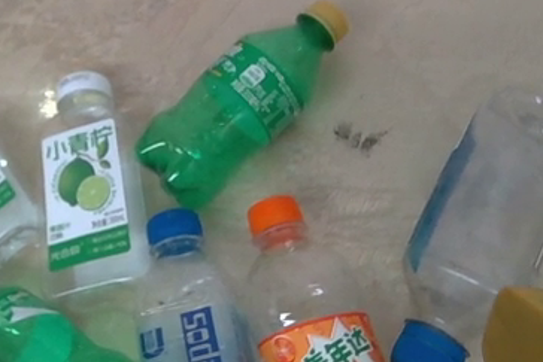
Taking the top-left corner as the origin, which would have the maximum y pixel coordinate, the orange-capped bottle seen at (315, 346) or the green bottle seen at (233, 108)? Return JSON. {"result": "the orange-capped bottle"}
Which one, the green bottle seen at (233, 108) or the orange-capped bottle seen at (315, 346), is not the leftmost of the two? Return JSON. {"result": "the orange-capped bottle"}
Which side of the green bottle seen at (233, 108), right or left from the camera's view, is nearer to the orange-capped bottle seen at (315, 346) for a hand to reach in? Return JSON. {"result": "right"}
